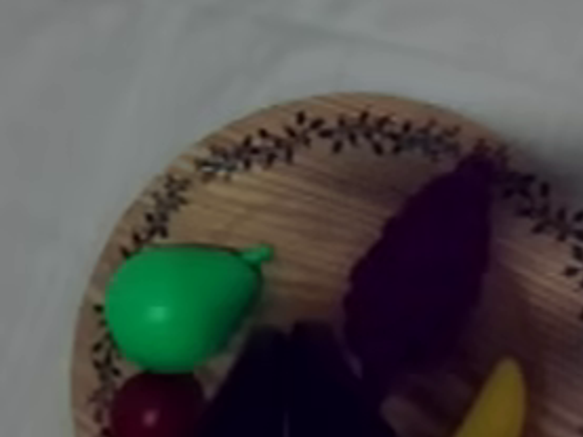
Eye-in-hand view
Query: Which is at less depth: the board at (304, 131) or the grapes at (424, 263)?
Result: Between the grapes at (424, 263) and the board at (304, 131), the nearer to the camera turns out to be the grapes.
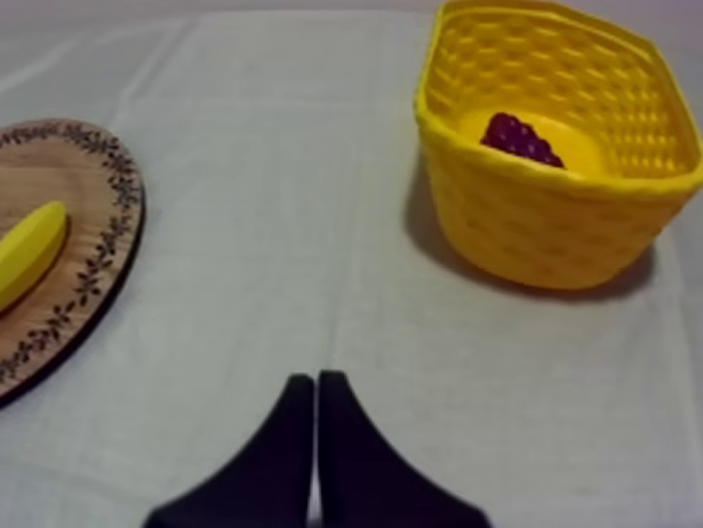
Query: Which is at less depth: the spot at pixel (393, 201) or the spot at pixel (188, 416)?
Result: Between the spot at pixel (188, 416) and the spot at pixel (393, 201), the nearer to the camera turns out to be the spot at pixel (188, 416).
